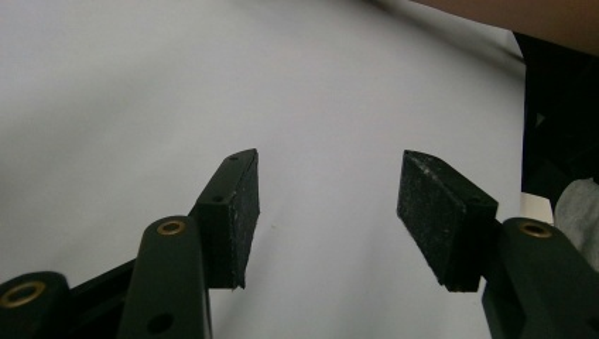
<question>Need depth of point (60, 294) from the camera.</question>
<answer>Maybe 55 mm.</answer>
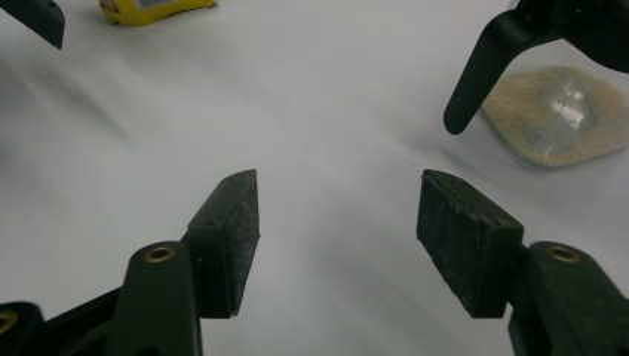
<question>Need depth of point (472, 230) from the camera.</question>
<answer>Maybe 74 mm.</answer>
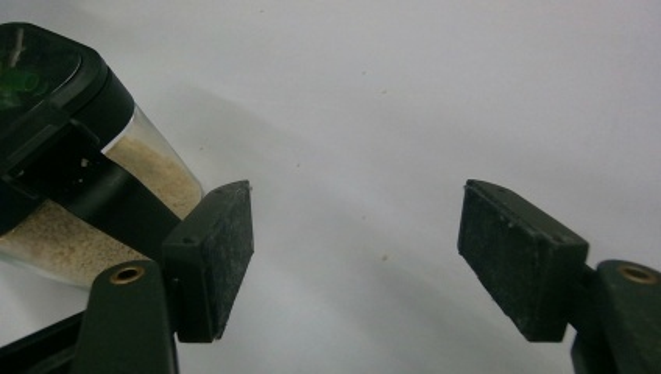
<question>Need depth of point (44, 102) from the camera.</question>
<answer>Maybe 102 mm.</answer>
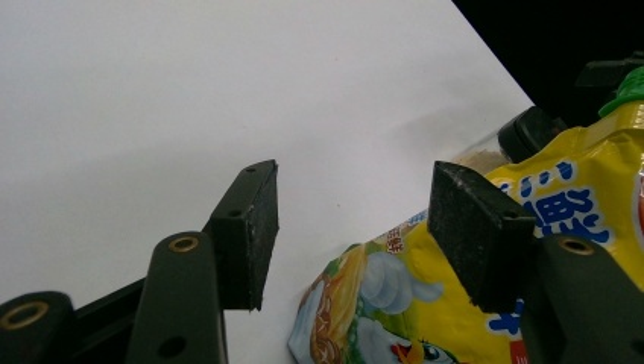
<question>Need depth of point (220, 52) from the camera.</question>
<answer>Maybe 263 mm.</answer>
